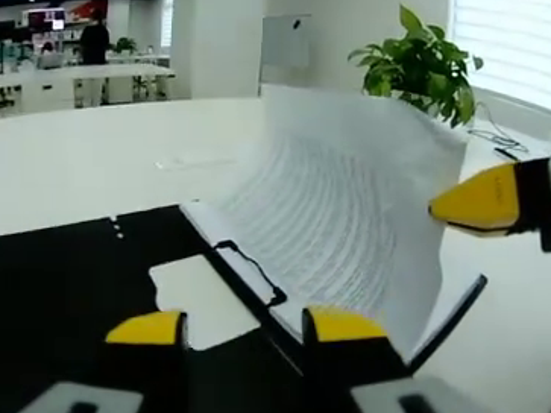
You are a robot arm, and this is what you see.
Prompt: Which of the two, the surface at x=37, y=211 or the surface at x=501, y=107, is further from the camera?
[1] the surface at x=501, y=107 [2] the surface at x=37, y=211
Response: 1

Prompt: Which of the two, the surface at x=223, y=102 or the surface at x=31, y=257, is further from the camera?
[1] the surface at x=31, y=257 [2] the surface at x=223, y=102
Response: 2

Prompt: Which of the two, the surface at x=237, y=360 or the surface at x=245, y=50, is further from the camera?
[1] the surface at x=245, y=50 [2] the surface at x=237, y=360
Response: 1

Prompt: How far are the surface at x=501, y=107 and the surface at x=31, y=257 from each other?
[1] 24 centimeters [2] 259 centimeters [3] 54 centimeters [4] 118 centimeters
Response: 2

Prompt: Judging from the image, how far is the surface at x=245, y=50 from the surface at x=123, y=120?
[1] 2196 centimeters [2] 239 centimeters [3] 1049 centimeters [4] 501 centimeters
Response: 2

